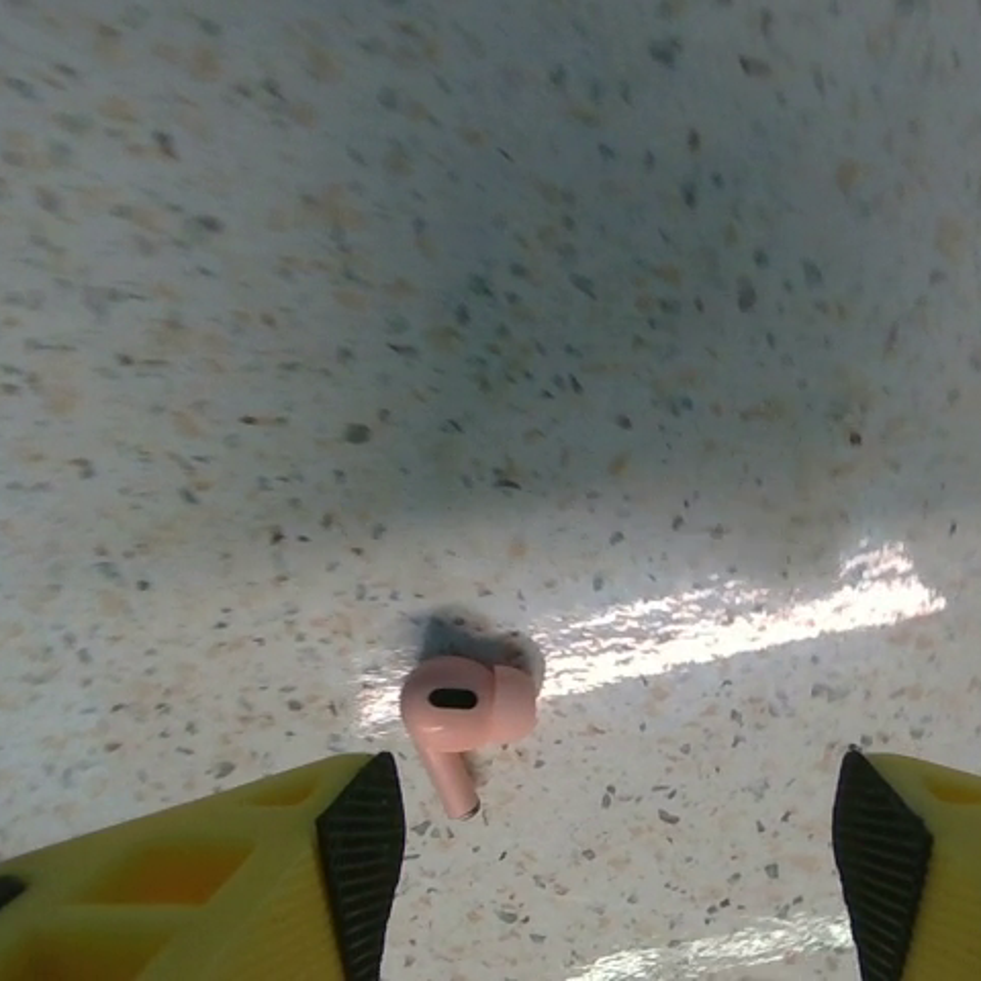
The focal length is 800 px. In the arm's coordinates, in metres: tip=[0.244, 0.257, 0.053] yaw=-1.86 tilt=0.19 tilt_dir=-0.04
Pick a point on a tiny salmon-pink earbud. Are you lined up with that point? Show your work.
Tiny salmon-pink earbud: at (464, 704)
Going straight down, the gripper lands at: (628, 638)
Gap right in the picture ≈ -0.025 m
Gap up in the picture ≈ -0.005 m
Picture right, in the arm's axes = (cos(yaw), sin(yaw)) = (cos(-1.86), sin(-1.86)) = (-0.285, -0.958)
Picture up, in the arm's axes = (-sin(yaw), cos(yaw)) = (0.958, -0.285)
Move = gap right * picture right + gap up * picture up = -0.025 * (-0.285, -0.958) + (-0.005) * (0.958, -0.285) = (0.002, 0.025) m
Target = tip + move = (0.244, 0.257) + (0.002, 0.025) = (0.246, 0.282) m
Length of the move = sqrt(0.002^2 + 0.025^2) = 0.025 m
Lined up (within 0.02 m)? 0.025 >= 0.02, so no
